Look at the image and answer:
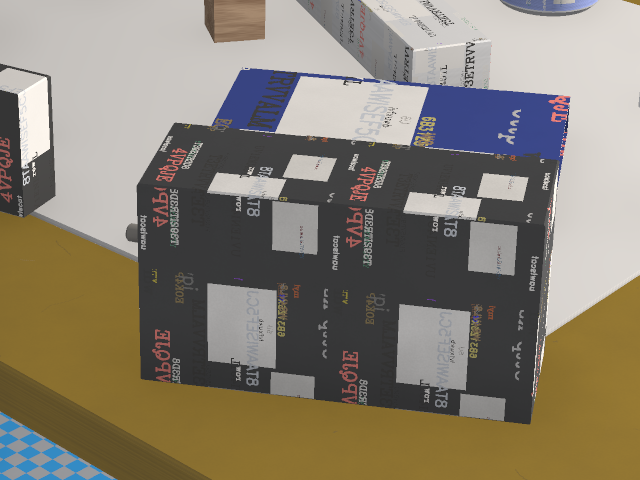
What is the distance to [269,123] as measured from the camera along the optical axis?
43.97 inches

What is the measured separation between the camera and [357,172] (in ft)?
2.979

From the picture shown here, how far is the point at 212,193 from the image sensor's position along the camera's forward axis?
890 millimetres

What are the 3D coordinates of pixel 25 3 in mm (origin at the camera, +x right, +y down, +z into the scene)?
(-178, -143, 1315)

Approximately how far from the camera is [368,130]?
111.2 cm

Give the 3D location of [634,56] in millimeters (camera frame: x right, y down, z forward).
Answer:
(183, -107, 1261)

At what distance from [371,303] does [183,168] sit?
97 millimetres

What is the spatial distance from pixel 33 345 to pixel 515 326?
0.719 ft

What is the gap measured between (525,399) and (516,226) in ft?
0.265

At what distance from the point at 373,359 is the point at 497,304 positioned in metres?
0.060

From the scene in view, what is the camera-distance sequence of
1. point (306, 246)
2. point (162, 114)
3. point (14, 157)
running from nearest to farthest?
point (306, 246) < point (14, 157) < point (162, 114)

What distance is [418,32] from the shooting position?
118.6cm

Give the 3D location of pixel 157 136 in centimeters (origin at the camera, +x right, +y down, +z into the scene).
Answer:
(-8.6, -5.5, 115.1)

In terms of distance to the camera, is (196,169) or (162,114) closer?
(196,169)

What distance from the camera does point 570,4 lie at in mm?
1308

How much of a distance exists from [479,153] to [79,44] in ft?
1.313

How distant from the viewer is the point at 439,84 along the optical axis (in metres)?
1.180

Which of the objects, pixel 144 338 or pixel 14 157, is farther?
pixel 14 157

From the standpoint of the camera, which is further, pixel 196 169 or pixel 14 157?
pixel 14 157

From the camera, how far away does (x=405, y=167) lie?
0.913 m

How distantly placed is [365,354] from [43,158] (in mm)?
236

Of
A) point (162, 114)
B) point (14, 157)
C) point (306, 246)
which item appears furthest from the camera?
point (162, 114)

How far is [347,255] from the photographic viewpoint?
891 millimetres
